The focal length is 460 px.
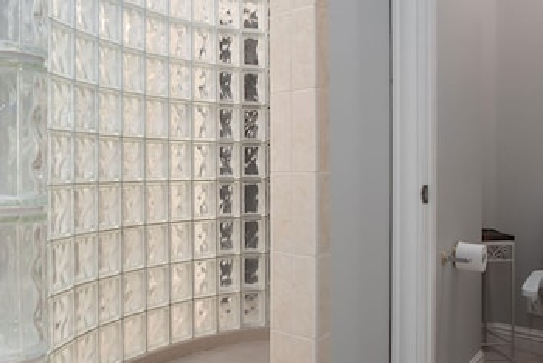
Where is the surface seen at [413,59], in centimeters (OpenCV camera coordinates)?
(42, -37, 148)

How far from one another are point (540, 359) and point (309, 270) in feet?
7.01

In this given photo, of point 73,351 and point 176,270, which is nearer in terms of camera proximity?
point 73,351

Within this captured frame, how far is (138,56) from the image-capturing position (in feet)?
6.98

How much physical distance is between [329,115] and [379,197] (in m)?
0.39

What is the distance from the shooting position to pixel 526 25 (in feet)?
9.19

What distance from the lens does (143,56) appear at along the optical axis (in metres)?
2.15

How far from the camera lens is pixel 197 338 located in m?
2.50

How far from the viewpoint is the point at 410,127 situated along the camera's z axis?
58.4 inches

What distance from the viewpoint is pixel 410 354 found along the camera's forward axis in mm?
1491

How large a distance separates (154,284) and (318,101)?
154cm

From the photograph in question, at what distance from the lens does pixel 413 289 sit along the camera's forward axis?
1.49 metres

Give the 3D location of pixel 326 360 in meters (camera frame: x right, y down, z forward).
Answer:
(0.13, 0.44, 1.17)

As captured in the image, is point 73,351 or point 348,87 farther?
point 73,351

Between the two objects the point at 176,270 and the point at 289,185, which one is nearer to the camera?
the point at 289,185

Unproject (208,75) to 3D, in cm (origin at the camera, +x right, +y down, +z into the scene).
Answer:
(-36, -59, 252)

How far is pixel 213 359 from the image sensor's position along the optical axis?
96.7 inches

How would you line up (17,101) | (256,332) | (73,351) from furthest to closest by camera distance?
(256,332) > (73,351) > (17,101)

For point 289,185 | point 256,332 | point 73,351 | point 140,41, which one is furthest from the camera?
point 256,332

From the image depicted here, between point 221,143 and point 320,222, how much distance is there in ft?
5.15

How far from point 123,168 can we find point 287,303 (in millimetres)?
1219

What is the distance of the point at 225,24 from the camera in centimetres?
262

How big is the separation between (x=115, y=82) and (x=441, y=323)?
1697mm
